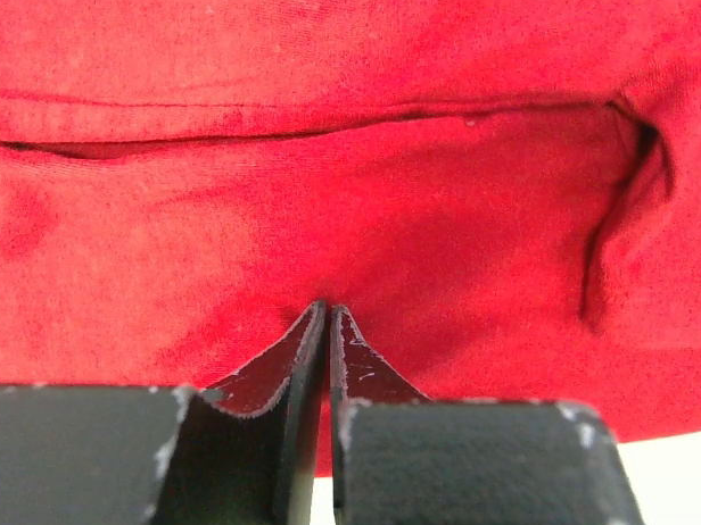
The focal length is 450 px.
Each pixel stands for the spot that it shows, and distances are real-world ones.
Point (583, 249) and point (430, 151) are 64mm apart.
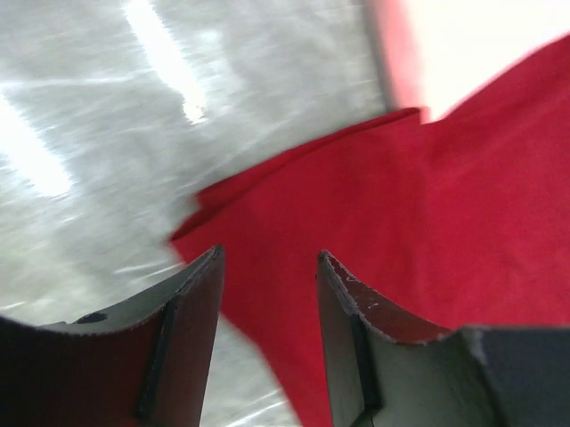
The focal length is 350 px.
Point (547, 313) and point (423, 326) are 359mm apart.
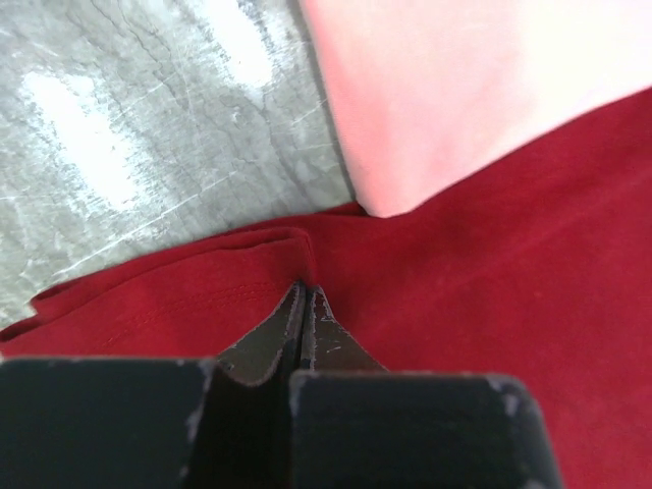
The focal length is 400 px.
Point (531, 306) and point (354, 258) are 106mm apart.
